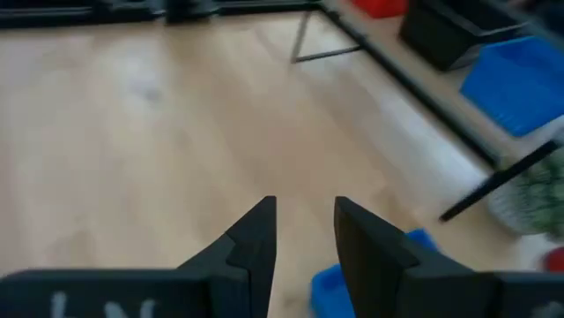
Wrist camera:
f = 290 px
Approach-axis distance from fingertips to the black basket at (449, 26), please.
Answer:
0.301 metres forward.
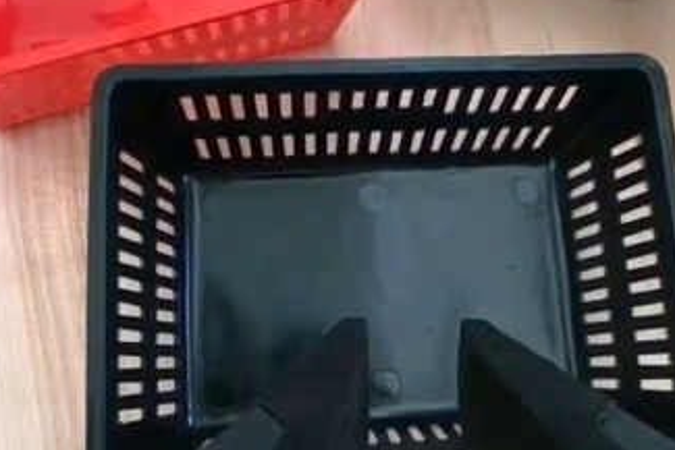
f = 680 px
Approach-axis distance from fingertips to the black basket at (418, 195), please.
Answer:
0.128 metres forward.
